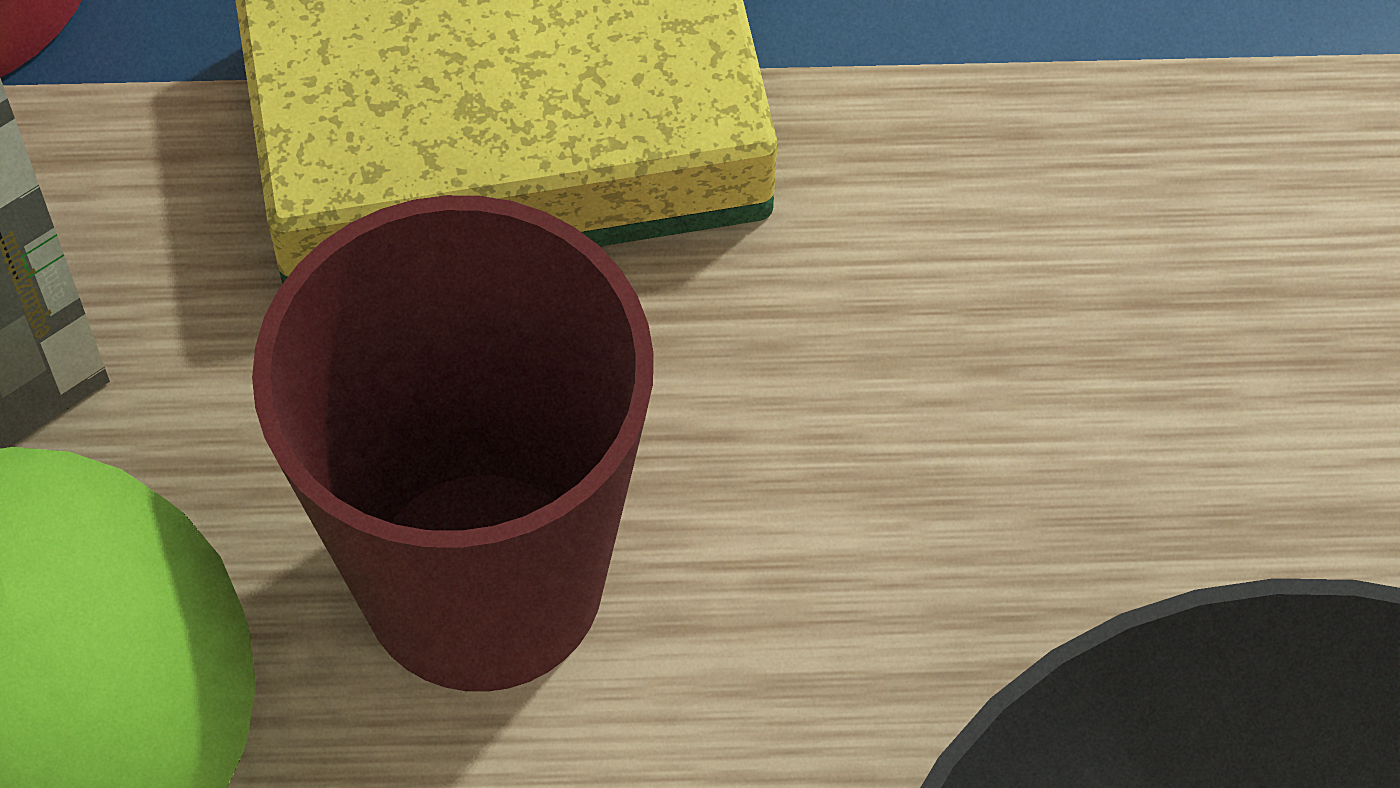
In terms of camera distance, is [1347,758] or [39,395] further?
[39,395]

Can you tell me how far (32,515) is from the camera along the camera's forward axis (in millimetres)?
477

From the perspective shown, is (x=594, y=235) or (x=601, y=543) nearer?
(x=601, y=543)

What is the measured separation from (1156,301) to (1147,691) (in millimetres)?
107

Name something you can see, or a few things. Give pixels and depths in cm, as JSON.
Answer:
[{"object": "cup", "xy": [460, 427], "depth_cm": 54.5}]

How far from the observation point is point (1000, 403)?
0.57m

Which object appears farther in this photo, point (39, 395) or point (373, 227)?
point (39, 395)

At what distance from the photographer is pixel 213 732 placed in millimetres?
486

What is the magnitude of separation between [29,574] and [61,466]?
27 mm

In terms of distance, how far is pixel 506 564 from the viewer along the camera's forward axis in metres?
0.47

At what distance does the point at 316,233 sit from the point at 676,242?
7.5 cm

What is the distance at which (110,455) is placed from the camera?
565mm

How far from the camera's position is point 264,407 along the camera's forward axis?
1.552ft

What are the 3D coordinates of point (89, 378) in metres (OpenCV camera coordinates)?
(-0.120, -0.003, 0.566)

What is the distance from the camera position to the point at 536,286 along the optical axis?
19.86 inches

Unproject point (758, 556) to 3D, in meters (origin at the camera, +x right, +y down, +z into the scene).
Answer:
(0.011, 0.031, 0.556)

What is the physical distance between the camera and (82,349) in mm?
556

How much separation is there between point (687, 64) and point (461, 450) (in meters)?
0.09
